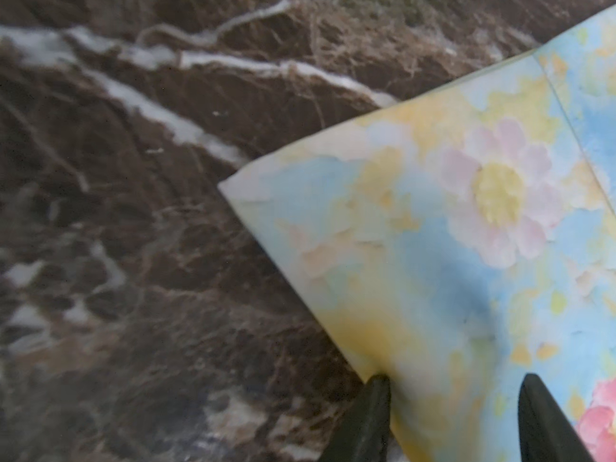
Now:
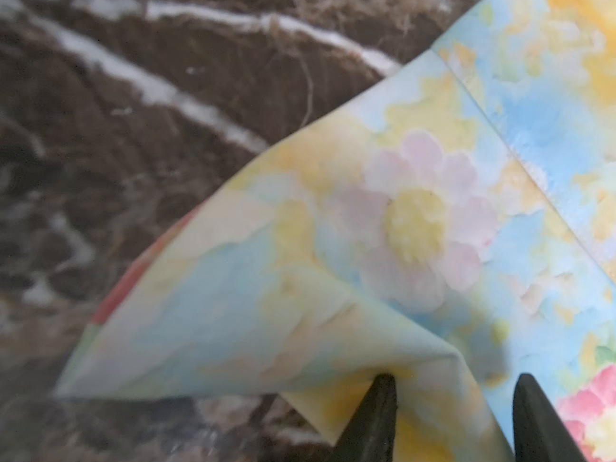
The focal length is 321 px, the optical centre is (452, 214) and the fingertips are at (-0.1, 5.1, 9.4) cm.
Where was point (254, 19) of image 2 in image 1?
[274, 66]
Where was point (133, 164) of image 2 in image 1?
[163, 198]
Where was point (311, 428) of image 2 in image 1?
[312, 446]
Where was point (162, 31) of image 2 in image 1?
[193, 78]
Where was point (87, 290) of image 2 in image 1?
[118, 311]
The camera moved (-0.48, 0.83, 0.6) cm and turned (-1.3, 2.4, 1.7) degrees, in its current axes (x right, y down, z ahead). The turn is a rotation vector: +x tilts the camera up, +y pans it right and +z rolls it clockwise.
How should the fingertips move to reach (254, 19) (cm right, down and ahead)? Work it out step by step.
Same point in image 1: (274, 66)
Lens distortion: small
Without the rotation = (274, 66) rotated by (1.3, -2.4, -1.7) degrees = (249, 59)
Disparity in y = 59 − 19 = 40 px
Pixels from centre = 59 − 214 = -155 px
Depth = (focal length × move down − pixels from centre × move ahead) / disparity = (321 × 0.83 − (-155) × 0.6) / 40 = (266.43 − (-93)) / 40 = 359.43 / 40 = 9.0 cm
Right of the camera ≈ -5.6 cm
Down from the camera ≈ -5.1 cm
Offset = (right, down, depth) − fingertips = (-5.6, -5.1, 9.0) − (-0.1, 5.1, 9.4) = (-5.5, -10.2, -0.4) cm
If I closed now, would that point be between the fingertips? no
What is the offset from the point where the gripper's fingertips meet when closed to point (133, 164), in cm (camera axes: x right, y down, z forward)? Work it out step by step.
Same point in image 1: (163, 198)
Lens distortion: small
Without the rotation = (163, 198) rotated by (1.3, -2.4, -1.7) degrees = (137, 199)
Disparity in y = 199 − 164 = 35 px
Pixels from centre = 199 − 214 = -15 px
Depth = (focal length × move down − pixels from centre × move ahead) / disparity = (321 × 0.83 − (-15) × 0.6) / 35 = (266.43 − (-9)) / 35 = 275.43 / 35 = 7.9 cm
Right of the camera ≈ -7.9 cm
Down from the camera ≈ -1.1 cm
Offset = (right, down, depth) − fingertips = (-7.9, -1.1, 7.9) − (-0.1, 5.1, 9.4) = (-7.8, -6.2, -1.5) cm
If I closed now, would that point be between the fingertips? no
